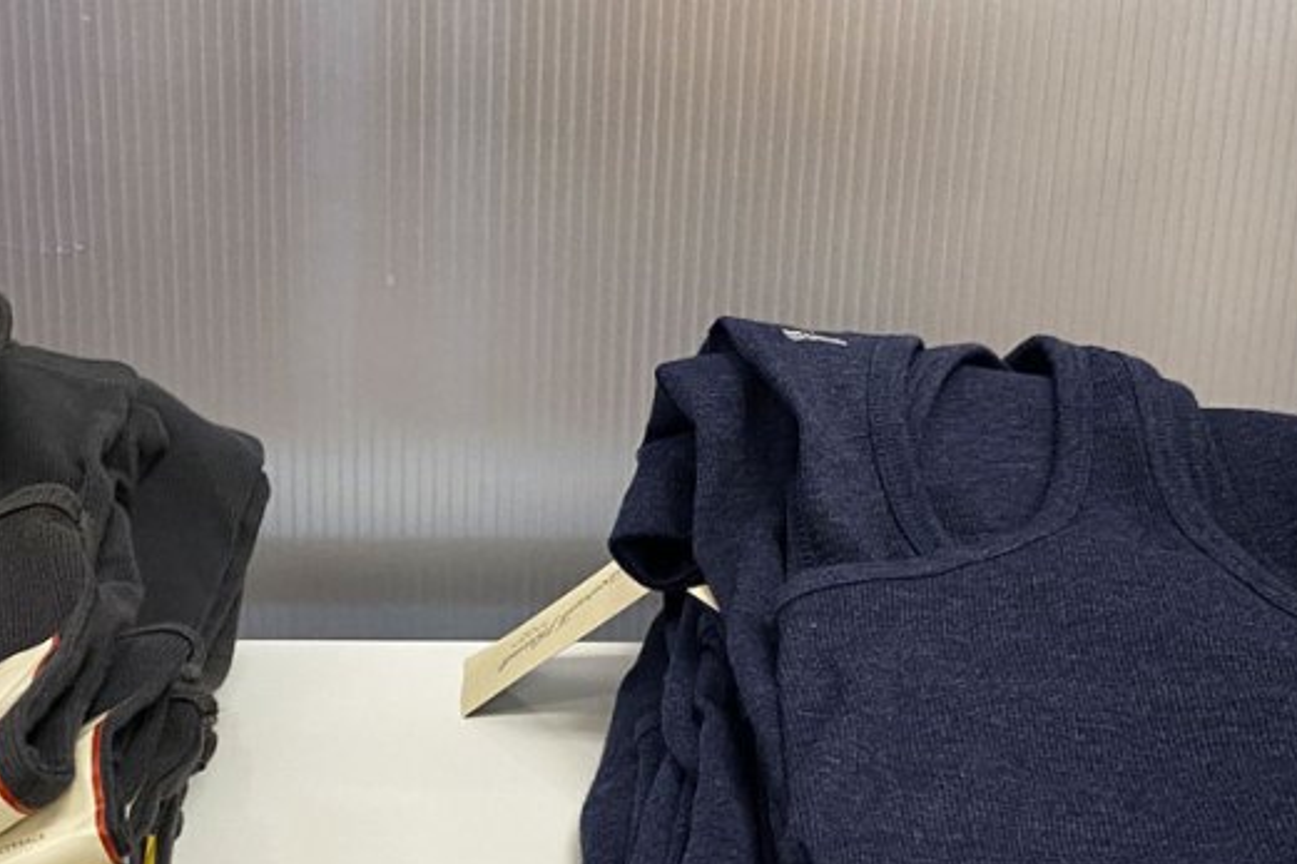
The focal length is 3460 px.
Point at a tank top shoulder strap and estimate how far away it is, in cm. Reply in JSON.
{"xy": [1138, 441], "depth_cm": 103.1}
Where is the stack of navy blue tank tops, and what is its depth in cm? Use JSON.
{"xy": [1089, 788], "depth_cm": 91.6}
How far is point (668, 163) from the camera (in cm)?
125.8
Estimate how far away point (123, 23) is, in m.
1.238
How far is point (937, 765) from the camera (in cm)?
91.9
